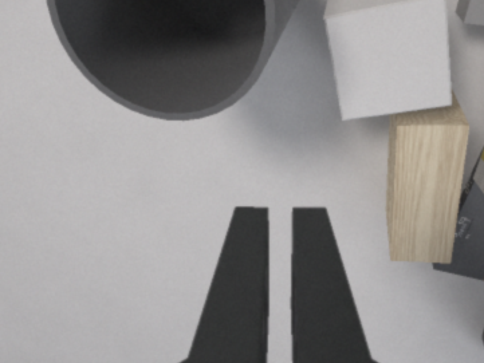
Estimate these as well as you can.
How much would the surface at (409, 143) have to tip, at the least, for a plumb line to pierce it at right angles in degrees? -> Roughly 0°.
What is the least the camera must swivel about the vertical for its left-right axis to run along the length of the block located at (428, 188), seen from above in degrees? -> Roughly 83°.
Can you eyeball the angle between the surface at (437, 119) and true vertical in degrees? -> Roughly 2°.
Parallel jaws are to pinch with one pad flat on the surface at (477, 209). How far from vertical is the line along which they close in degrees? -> Roughly 0°.
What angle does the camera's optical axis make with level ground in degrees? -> Roughly 54°.
